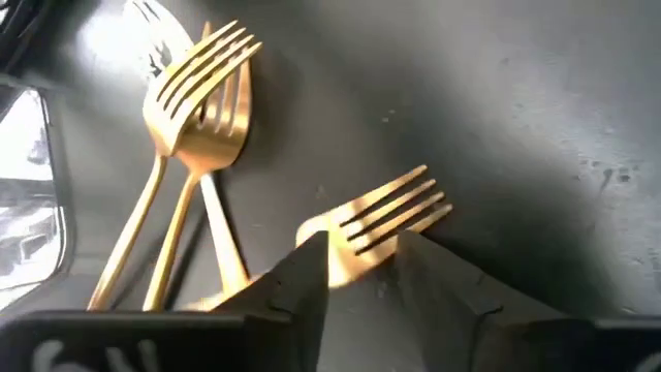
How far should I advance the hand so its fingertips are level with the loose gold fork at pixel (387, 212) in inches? I'd say 0.4 in.
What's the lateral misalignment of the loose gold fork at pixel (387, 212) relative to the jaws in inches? For the loose gold fork at pixel (387, 212): 0.3 in right.
